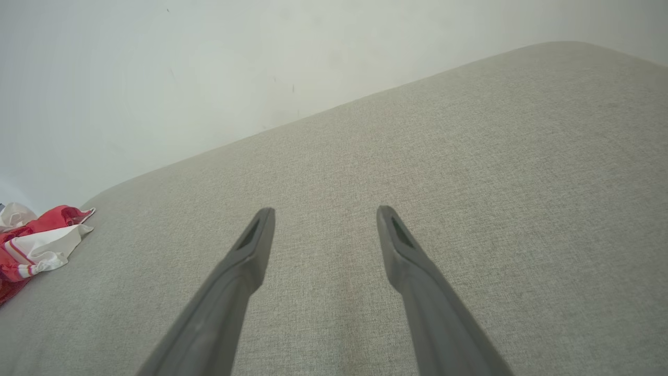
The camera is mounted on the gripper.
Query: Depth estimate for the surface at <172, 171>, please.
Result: The estimated depth of the surface at <172, 171> from the camera is 46.5 centimeters.
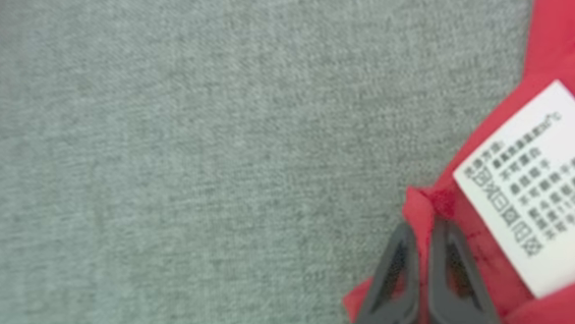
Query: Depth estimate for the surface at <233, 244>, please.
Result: The estimated depth of the surface at <233, 244> from the camera is 10.6 centimeters.
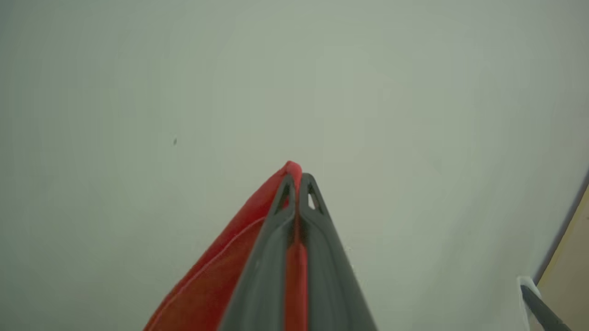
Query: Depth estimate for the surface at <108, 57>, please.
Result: The estimated depth of the surface at <108, 57> from the camera is 24.8 centimeters.
